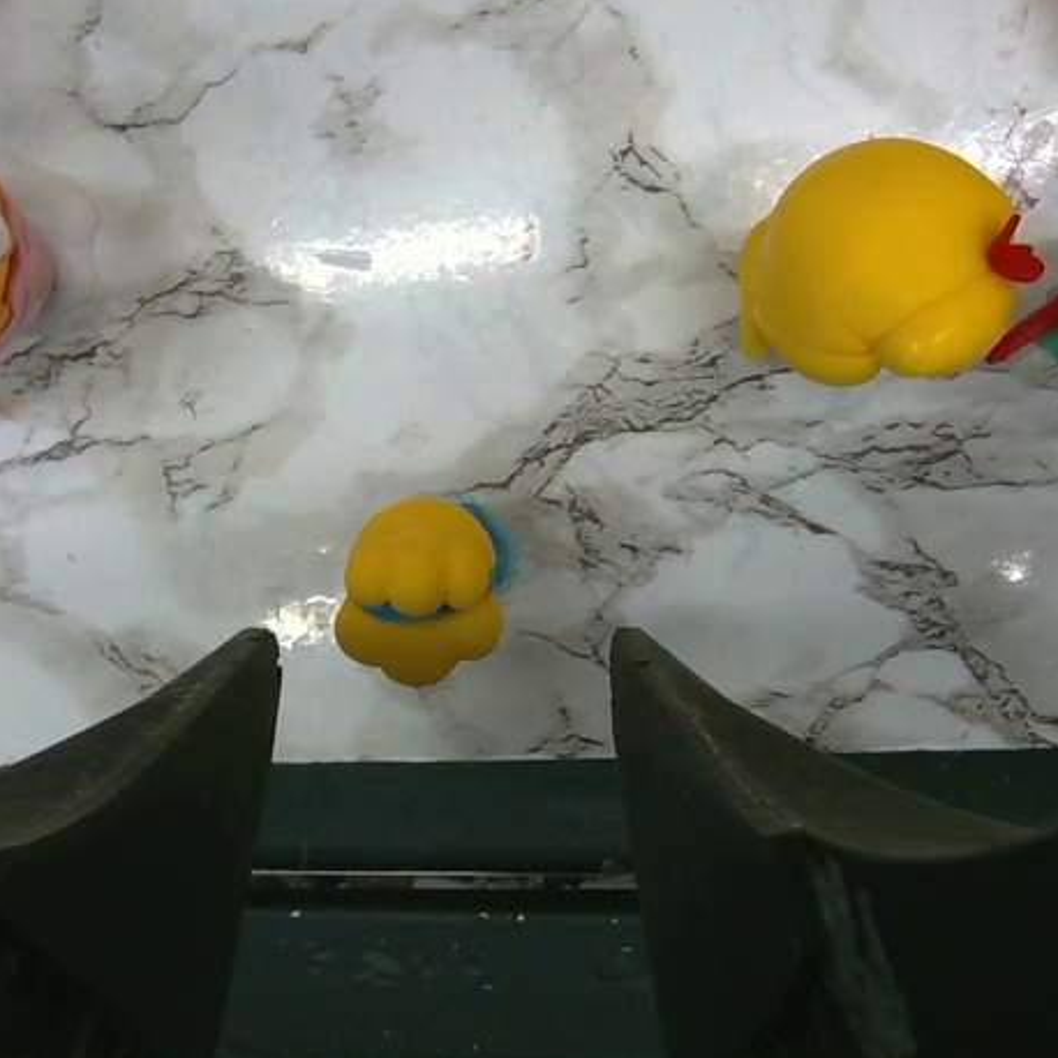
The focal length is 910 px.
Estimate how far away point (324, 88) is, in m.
0.186
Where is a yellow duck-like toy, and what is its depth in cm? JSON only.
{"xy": [885, 264], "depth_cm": 12.5}
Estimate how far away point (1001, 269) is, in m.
0.122
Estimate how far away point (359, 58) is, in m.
0.184
